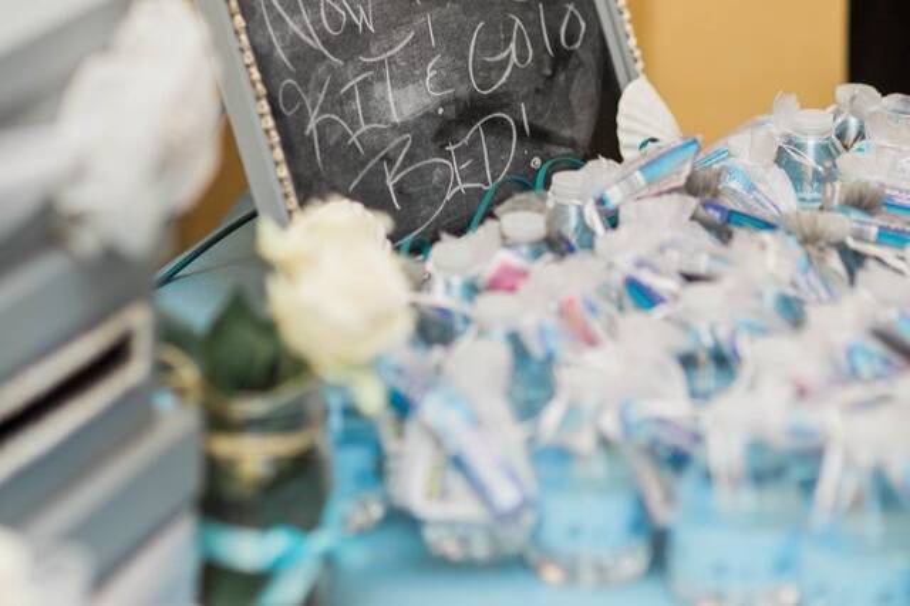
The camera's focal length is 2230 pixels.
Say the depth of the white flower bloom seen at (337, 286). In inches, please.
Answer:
43.8 in
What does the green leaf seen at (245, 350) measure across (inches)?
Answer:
1.7 in
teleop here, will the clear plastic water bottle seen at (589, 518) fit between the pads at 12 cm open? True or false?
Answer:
true
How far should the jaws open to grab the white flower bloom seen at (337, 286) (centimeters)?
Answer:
6.8 cm
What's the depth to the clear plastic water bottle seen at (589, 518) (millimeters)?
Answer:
1221 mm
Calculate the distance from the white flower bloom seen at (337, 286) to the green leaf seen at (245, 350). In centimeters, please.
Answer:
6.2 cm
